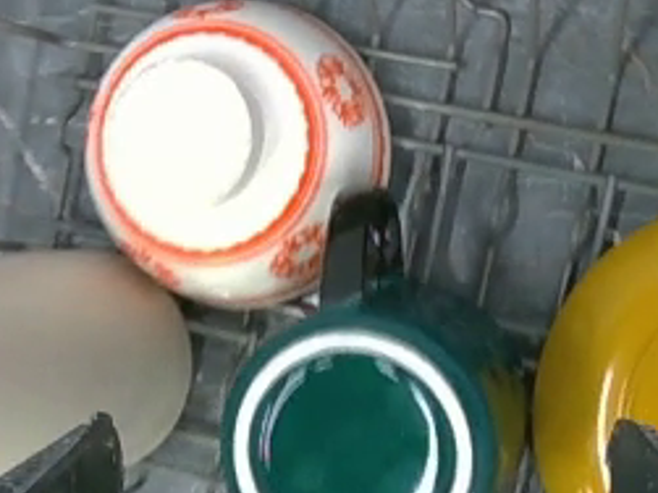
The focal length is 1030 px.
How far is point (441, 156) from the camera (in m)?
0.374
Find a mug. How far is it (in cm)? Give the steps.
Position in the image: (363, 433)
Opposite edges: (268, 336), (501, 478)
Span in the image = √((501 − 268)² + (478 − 336)²) = 273 px
Actual span ≈ 7.7 cm
Distance from the camera = focal length × actual span / span in the image = 1030 × 7.7 / 273 = 29.1 cm
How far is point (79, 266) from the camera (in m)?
0.356
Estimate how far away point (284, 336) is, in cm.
29.4
